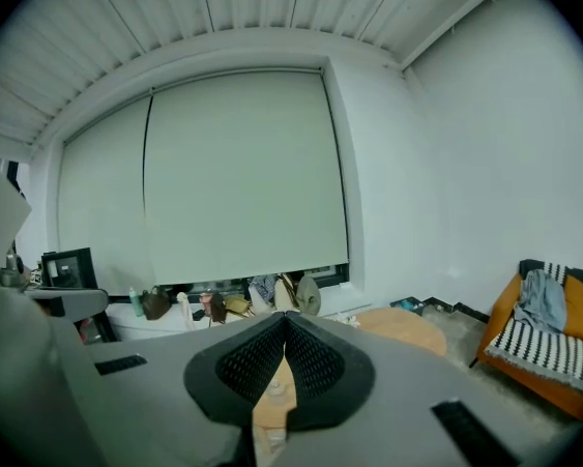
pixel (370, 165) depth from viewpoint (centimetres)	111
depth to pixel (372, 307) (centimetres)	119
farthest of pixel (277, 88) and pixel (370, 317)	pixel (277, 88)
